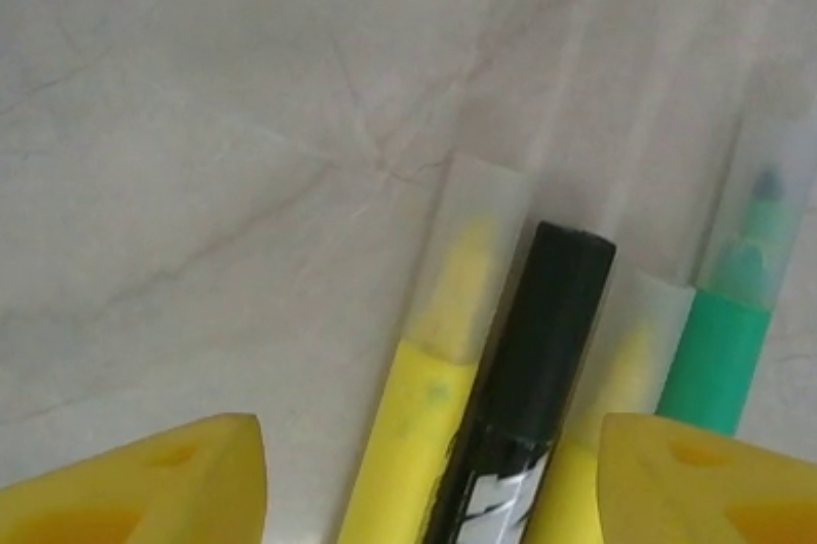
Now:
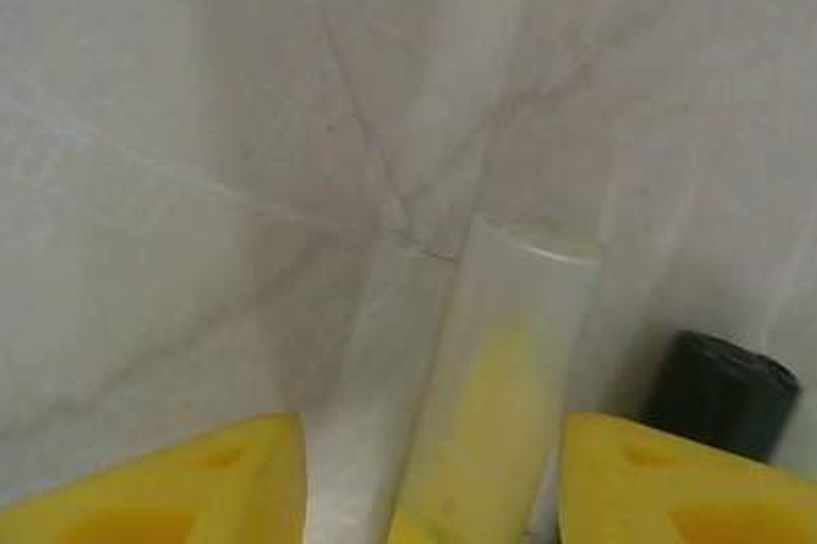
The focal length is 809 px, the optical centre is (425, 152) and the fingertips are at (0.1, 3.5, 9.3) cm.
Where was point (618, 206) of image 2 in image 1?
[512, 145]
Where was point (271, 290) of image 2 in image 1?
[296, 199]
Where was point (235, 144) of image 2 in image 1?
[274, 105]
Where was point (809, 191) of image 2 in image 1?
[632, 136]
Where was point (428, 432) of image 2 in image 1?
[424, 286]
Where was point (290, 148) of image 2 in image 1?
[309, 108]
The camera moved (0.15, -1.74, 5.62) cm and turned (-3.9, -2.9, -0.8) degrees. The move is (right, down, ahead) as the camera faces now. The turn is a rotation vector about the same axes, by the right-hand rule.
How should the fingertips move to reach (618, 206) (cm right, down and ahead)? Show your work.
In image 1: (512, 145)
Lens distortion: small
Without the rotation = (512, 145) rotated by (3.9, 2.9, 0.8) degrees = (554, 91)
Parallax in y = 91 - 206 = -115 px
Pixels from centre = 91 - 152 = -61 px
Depth = (focal length × move down - pixels from centre × move ahead) / parallax = (809 × (-1.74) - (-61) × 5.62) / (-115) = (-1407.66 - (-342.82)) / (-115) = -1064.84 / (-115) = 9.3 cm
Right of the camera = (x - centre x) × depth / focal length = (618 - 425) × 9.3 / 809 = 2.2 cm
Down from the camera = (y - centre y) × depth / focal length = (206 - 152) × 9.3 / 809 = 0.6 cm
From the fingertips = (right, down, depth) - fingertips = (2.2, 0.6, 9.3) - (0.1, 3.5, 9.3) = (2.1, -2.9, 0.0) cm
Between the fingers? no
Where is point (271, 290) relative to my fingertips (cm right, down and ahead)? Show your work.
In image 1: (296, 199)
Lens distortion: small
Without the rotation = (296, 199) rotated by (3.9, 2.9, 0.8) degrees = (338, 142)
Parallax in y = 142 - 290 = -148 px
Pixels from centre = 142 - 152 = -10 px
Depth = (focal length × move down - pixels from centre × move ahead) / parallax = (809 × (-1.74) - (-10) × 5.62) / (-148) = (-1407.66 - (-56.2)) / (-148) = -1351.46 / (-148) = 9.1 cm
Right of the camera = (x - centre x) × depth / focal length = (271 - 425) × 9.1 / 809 = -1.7 cm
Down from the camera = (y - centre y) × depth / focal length = (290 - 152) × 9.1 / 809 = 1.6 cm
From the fingertips = (right, down, depth) - fingertips = (-1.7, 1.6, 9.1) - (0.1, 3.5, 9.3) = (-1.8, -1.9, -0.2) cm
Between the fingers? no
